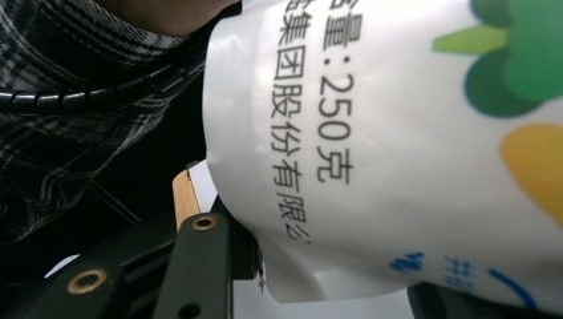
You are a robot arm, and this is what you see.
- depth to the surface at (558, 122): 39mm
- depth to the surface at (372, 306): 185mm
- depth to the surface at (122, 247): 405mm
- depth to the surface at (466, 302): 56mm
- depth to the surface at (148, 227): 427mm
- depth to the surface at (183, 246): 68mm
